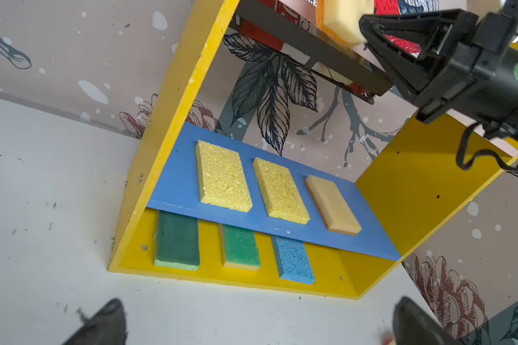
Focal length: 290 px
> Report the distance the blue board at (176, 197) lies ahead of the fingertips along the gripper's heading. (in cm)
I'd say 24.3 cm.
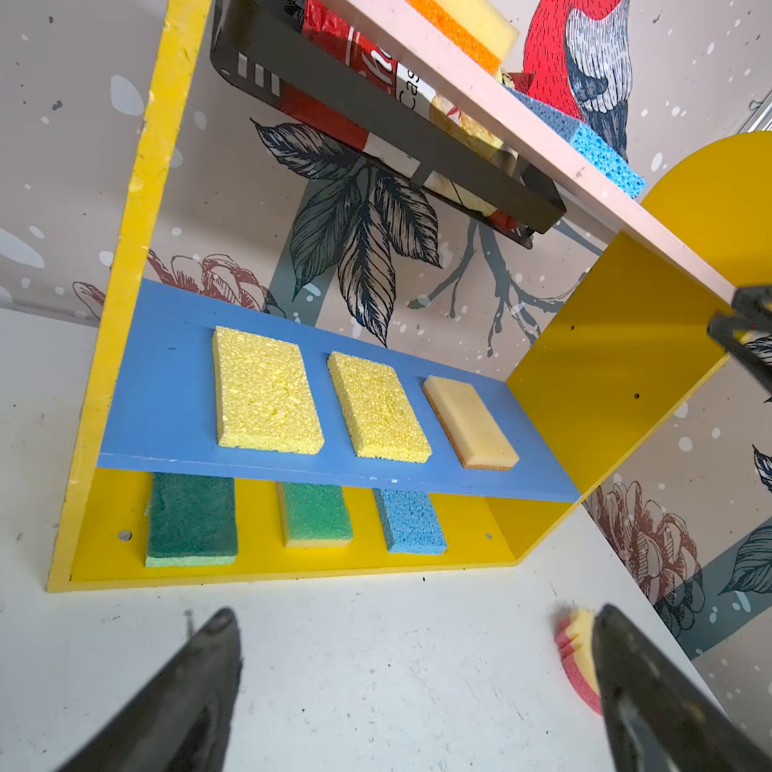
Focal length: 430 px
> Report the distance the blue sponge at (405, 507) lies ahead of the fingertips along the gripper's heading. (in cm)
I'd say 34.3 cm.
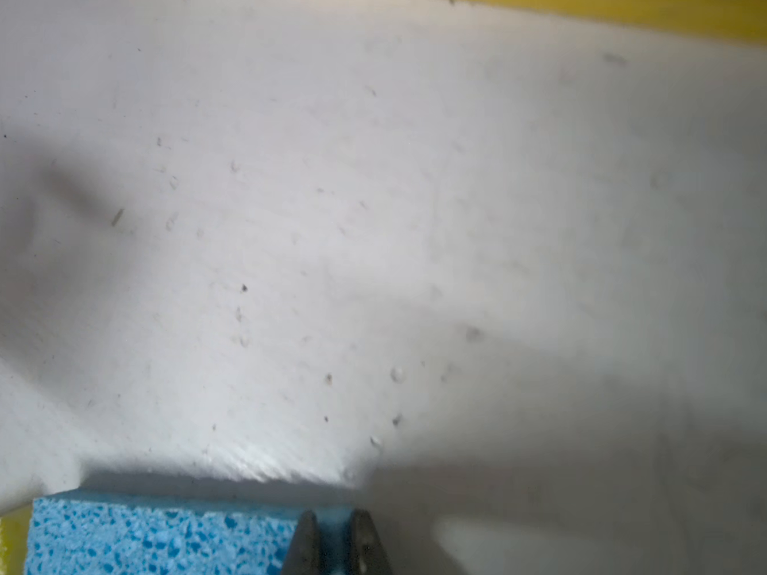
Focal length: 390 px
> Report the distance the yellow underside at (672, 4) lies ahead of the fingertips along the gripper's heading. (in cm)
I'd say 3.5 cm.
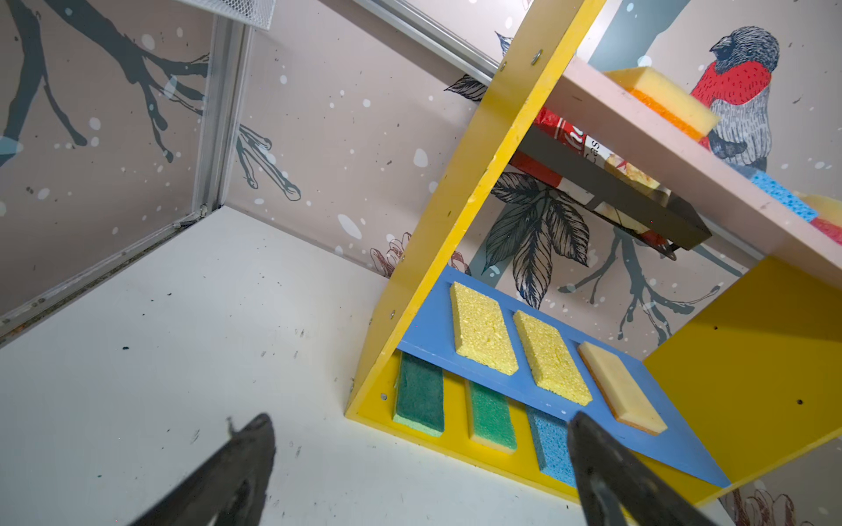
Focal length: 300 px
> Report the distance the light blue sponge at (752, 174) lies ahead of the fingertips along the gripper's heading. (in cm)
I'd say 18.2 cm.
